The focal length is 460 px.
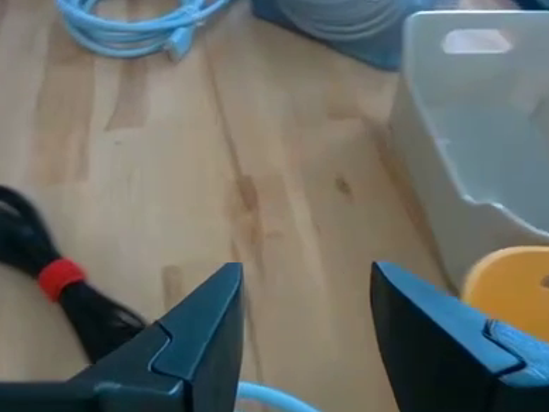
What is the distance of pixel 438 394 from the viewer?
7.8cm

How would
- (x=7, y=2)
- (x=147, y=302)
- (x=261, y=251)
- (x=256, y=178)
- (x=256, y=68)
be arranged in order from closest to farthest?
(x=147, y=302) < (x=261, y=251) < (x=256, y=178) < (x=256, y=68) < (x=7, y=2)

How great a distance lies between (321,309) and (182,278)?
3.23 inches

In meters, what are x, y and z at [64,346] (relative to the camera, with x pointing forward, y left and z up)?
(0.238, 0.110, -0.074)

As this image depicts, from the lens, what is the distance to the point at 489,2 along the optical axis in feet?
1.69

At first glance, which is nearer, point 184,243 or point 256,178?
point 184,243

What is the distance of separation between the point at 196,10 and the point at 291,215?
9.54 inches

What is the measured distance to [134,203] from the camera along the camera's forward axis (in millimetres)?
300

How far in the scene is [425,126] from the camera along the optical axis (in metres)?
0.28

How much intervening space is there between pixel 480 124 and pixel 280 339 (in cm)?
24.2

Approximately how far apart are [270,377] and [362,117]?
0.723 feet

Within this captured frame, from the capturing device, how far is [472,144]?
349 mm

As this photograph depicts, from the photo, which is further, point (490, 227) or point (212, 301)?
point (490, 227)

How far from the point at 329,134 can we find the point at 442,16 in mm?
113

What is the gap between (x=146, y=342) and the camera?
0.223 feet

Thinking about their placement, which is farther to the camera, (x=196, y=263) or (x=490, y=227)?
(x=196, y=263)

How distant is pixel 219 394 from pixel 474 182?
29.6 cm

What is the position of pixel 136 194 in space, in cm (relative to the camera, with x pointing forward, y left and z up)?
(30.6, 9.2, 0.8)

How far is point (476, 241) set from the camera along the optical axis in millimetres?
243

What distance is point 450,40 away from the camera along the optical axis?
1.118 feet

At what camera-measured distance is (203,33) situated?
1.428ft

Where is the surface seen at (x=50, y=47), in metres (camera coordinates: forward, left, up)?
(0.409, 0.202, 0.143)

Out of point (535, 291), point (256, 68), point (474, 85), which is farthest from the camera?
point (256, 68)
